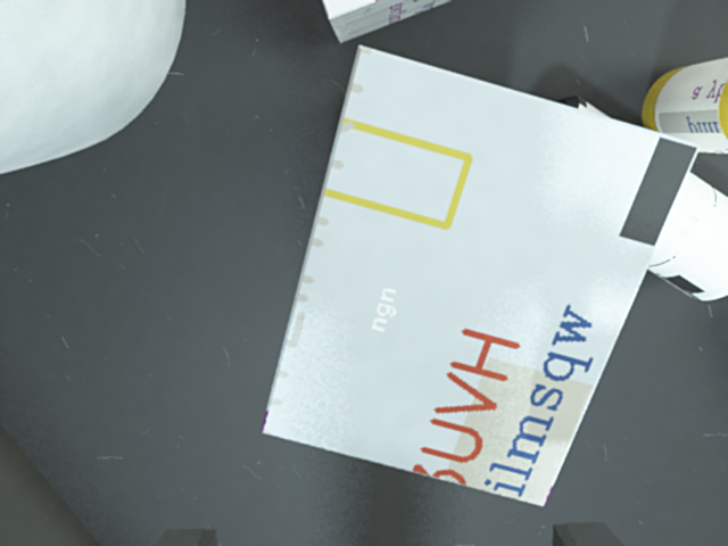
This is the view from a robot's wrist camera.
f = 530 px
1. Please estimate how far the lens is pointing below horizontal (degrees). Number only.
75
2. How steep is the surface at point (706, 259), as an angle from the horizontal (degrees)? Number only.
18
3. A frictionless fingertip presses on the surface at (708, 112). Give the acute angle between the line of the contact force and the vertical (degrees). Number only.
90
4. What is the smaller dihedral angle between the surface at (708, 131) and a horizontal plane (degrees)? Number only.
90
